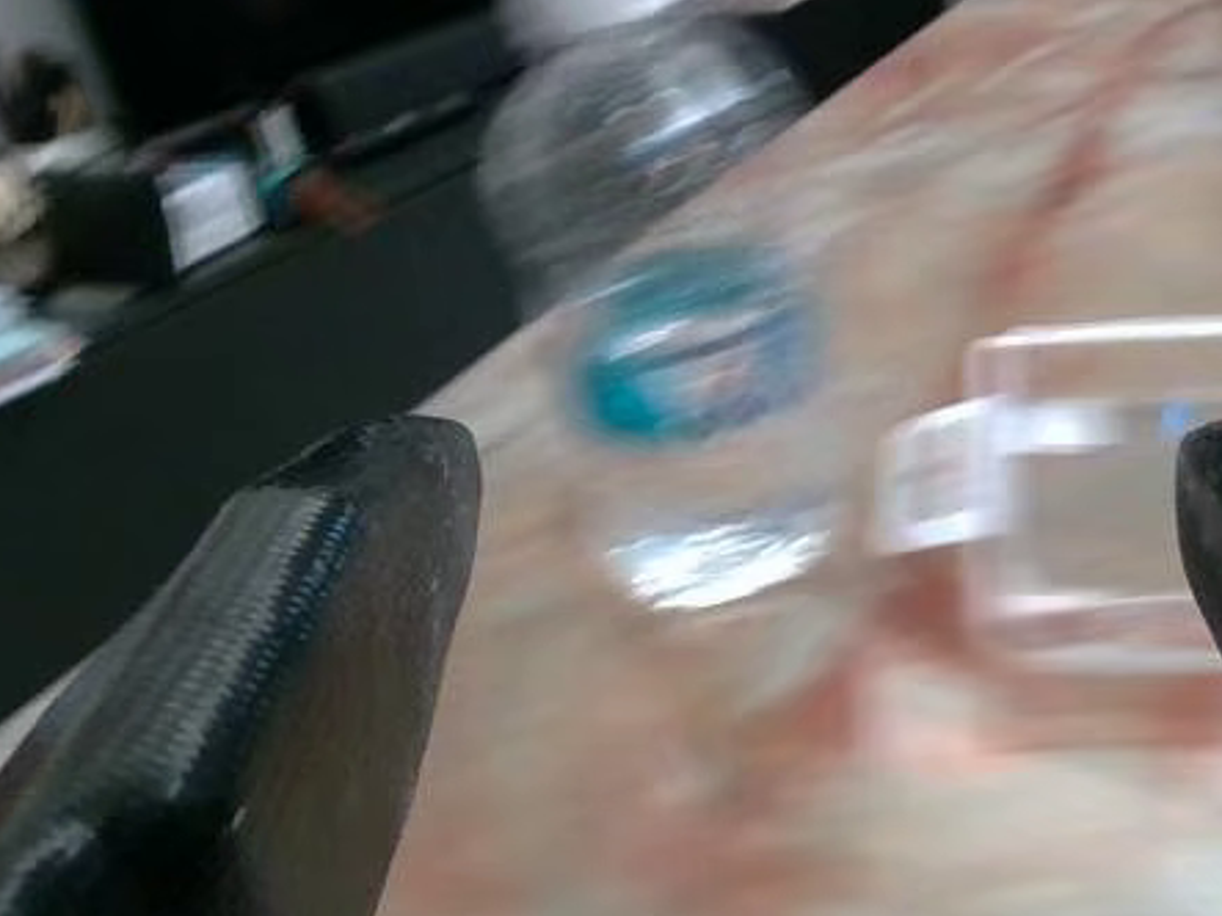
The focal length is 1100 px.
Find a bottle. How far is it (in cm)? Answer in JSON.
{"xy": [696, 349], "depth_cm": 20.0}
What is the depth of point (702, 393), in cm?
20.4
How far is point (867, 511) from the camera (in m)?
0.242
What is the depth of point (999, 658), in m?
0.201
